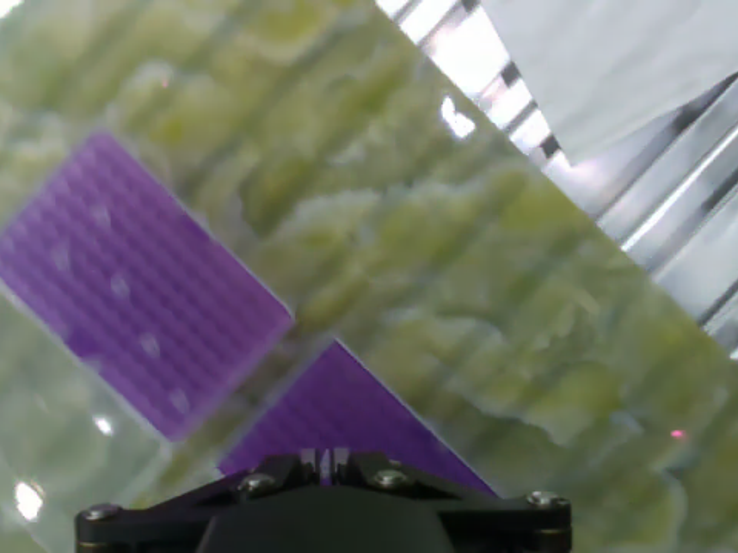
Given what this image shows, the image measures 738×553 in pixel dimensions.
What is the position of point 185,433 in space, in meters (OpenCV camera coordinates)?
(-0.083, 0.071, 0.312)

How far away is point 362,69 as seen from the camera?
0.352m

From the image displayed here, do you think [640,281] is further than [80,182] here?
Yes

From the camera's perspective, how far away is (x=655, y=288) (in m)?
0.363

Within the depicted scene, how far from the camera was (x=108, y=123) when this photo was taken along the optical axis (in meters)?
0.348

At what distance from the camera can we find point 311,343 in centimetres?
35.7

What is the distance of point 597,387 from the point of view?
364 mm

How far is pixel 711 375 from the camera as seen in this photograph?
36.7 cm

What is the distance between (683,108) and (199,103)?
24.6 centimetres

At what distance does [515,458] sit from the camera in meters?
0.364

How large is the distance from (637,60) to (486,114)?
80mm

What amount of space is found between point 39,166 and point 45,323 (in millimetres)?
90

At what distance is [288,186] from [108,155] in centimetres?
9.0

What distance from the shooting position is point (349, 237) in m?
0.356

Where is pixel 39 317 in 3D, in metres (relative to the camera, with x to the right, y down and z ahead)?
(-0.148, 0.018, 0.307)

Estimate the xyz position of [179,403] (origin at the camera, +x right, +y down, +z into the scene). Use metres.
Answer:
(-0.085, 0.057, 0.309)

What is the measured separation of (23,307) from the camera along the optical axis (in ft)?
1.007

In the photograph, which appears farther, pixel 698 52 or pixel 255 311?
pixel 698 52

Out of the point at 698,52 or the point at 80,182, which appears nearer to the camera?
the point at 80,182

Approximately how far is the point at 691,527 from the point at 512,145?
0.715ft

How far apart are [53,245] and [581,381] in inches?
10.47
